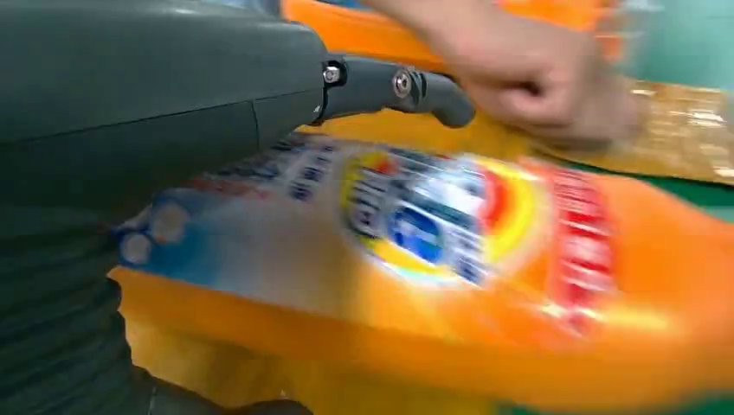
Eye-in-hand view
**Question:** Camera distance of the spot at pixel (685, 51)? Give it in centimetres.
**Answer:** Depth: 35.1 centimetres.

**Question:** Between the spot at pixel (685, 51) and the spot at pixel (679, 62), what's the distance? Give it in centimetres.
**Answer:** roughly 2.9 centimetres

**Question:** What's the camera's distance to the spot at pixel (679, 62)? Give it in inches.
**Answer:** About 13.2 inches.

